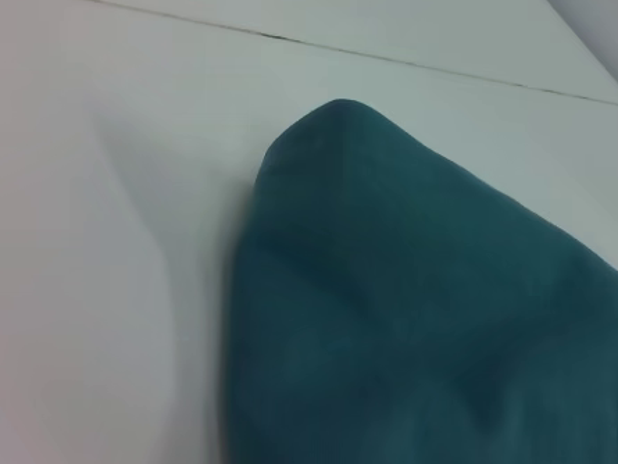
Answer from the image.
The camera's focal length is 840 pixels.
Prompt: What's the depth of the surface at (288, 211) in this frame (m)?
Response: roughly 0.304 m

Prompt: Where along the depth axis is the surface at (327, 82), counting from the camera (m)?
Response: roughly 0.425 m

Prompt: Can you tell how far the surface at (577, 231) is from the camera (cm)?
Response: roughly 49.0 cm

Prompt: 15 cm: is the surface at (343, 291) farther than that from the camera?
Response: yes

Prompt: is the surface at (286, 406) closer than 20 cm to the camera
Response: no

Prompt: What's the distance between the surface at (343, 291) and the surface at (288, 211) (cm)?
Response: roughly 3.6 cm

